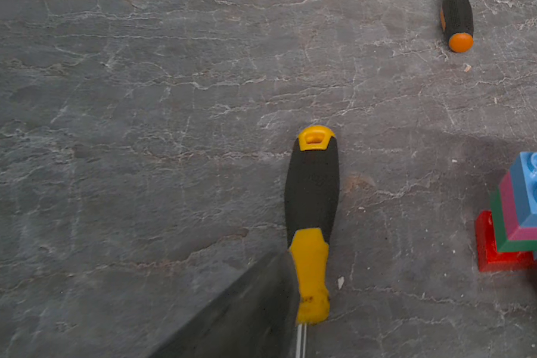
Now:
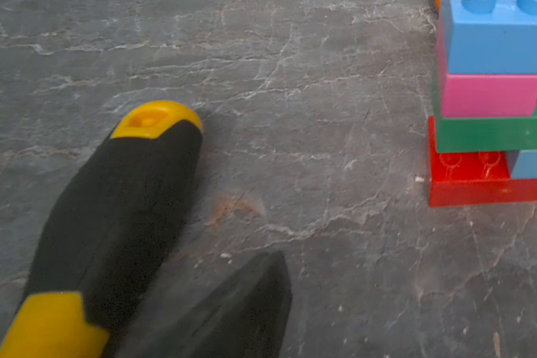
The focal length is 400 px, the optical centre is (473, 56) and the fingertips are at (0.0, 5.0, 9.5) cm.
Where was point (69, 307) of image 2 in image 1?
[317, 234]
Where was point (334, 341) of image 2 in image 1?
[427, 245]
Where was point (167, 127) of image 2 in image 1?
[327, 141]
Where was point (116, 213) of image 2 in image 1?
[321, 190]
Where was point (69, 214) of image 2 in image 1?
[295, 191]
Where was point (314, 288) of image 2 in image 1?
[411, 221]
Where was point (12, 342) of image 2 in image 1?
[296, 251]
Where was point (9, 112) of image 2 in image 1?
[203, 131]
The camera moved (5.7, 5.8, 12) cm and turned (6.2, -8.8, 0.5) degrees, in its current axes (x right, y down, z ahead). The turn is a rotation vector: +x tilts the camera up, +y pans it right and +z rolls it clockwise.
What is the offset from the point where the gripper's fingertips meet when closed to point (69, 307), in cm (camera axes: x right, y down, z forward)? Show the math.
Match in image 1: (317, 234)
Lens distortion: small
Corrected for the turn = (317, 234) rotated by (-6.2, 8.8, -0.5) degrees = (380, 280)
Disparity in x = 380 − 69 = 311 px
Pixels from centre = 380 − 473 = -93 px
Depth = (focal length × move right − pixels from centre × move ahead) ÷ disparity = (400 × 5.7 − (-93) × 12) ÷ 311 = (2280 − (-1116)) ÷ 311 = 3396 ÷ 311 = 10.9 cm
Right of the camera ≈ -11.1 cm
Down from the camera ≈ 6.4 cm
From the fingertips = (right, down, depth) − fingertips = (-11.1, 6.4, 10.9) − (0.0, 5.0, 9.5) = (-11.1, 1.4, 1.4) cm
Would the fingertips close on that exact spot? no
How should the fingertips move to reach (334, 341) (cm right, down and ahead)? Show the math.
Match in image 1: (427, 245)
Lens distortion: small
Corrected for the turn = (427, 245) rotated by (-6.2, 8.8, -0.5) degrees = (490, 300)
Disparity in x = 490 − 334 = 156 px
Pixels from centre = 490 − 473 = 17 px
Depth = (focal length × move right − pixels from centre × move ahead) ÷ disparity = (400 × 5.7 − 17 × 12) ÷ 156 = (2280 − 204) ÷ 156 = 2076 ÷ 156 = 13.3 cm
Right of the camera ≈ -4.7 cm
Down from the camera ≈ 8.9 cm
From the fingertips = (right, down, depth) − fingertips = (-4.7, 8.9, 13.3) − (0.0, 5.0, 9.5) = (-4.7, 3.9, 3.8) cm
Would the fingertips close on that exact spot? no
